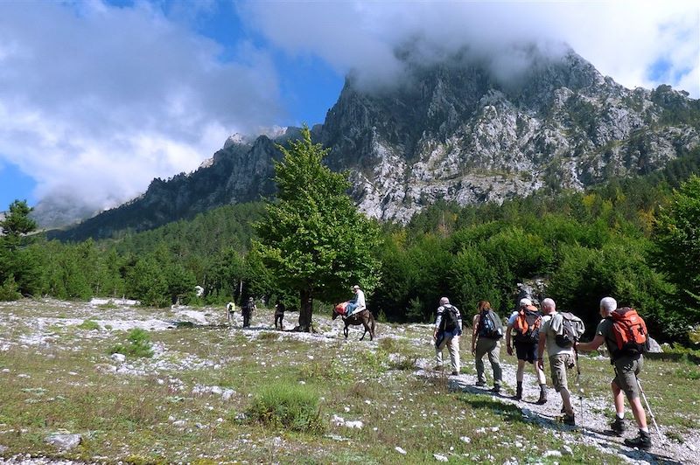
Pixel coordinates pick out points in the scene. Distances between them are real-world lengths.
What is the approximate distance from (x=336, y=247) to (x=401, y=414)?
16.5m

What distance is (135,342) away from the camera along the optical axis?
18.2 metres

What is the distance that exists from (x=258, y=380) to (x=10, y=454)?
7985 millimetres

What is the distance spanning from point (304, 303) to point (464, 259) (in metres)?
49.8

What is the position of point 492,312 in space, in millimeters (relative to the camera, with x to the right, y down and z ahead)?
(4336, 2441, 12938)

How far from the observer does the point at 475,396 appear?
11688 millimetres

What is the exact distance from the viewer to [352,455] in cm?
652

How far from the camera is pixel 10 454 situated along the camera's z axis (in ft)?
17.0

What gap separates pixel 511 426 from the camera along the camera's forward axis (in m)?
9.23

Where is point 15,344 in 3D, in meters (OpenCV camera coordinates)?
(-12.84, 4.31, 16.28)

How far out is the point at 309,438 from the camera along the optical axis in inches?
288

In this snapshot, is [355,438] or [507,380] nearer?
[355,438]

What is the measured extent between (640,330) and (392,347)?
39.5 feet

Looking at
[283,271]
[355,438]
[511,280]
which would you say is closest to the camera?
[355,438]

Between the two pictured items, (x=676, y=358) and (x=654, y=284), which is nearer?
(x=676, y=358)

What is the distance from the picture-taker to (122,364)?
47.4 feet

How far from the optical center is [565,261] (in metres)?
60.5

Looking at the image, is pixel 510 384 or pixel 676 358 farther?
pixel 676 358

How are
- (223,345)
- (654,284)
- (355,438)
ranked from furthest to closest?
(654,284) → (223,345) → (355,438)

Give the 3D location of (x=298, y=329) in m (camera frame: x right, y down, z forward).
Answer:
(-3.39, 6.45, 28.06)

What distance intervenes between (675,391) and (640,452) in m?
7.71

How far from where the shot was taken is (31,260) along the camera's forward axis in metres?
58.1

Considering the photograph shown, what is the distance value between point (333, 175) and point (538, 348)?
20.6m
